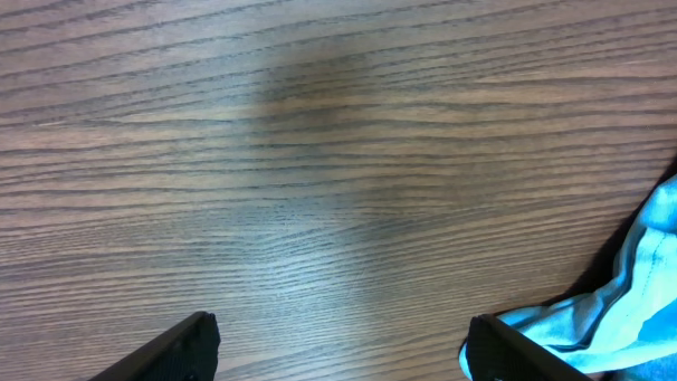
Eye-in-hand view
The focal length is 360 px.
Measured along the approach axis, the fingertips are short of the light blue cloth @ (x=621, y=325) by ninety-one millimetres.
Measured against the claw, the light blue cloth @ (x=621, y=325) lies right.
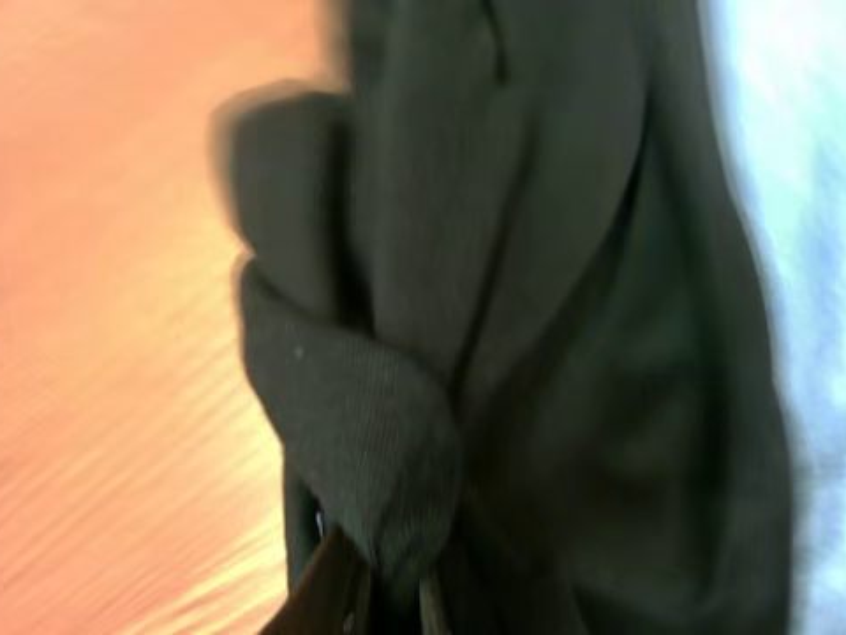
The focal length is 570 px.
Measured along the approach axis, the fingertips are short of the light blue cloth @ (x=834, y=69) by one hundred seventy-three millimetres.
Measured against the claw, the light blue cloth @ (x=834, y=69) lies right.
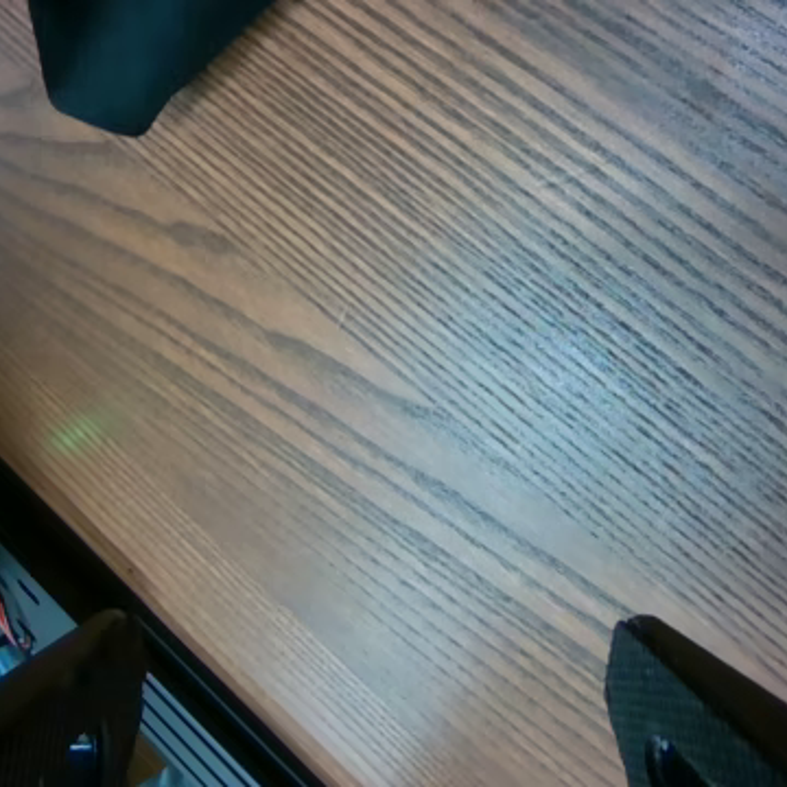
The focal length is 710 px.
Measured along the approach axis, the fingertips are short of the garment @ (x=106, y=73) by one hundred twenty-five millimetres.
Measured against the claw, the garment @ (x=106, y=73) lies left.
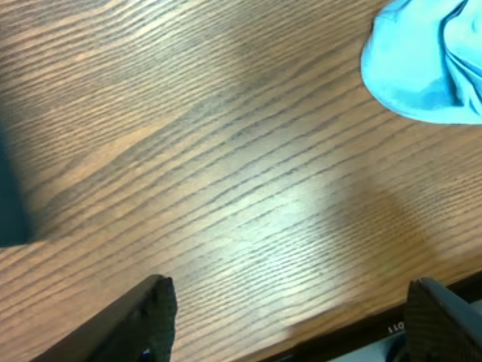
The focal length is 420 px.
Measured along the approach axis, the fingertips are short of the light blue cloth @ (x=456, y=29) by one hundred seventy-three millimetres.
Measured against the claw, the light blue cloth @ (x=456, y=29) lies right.
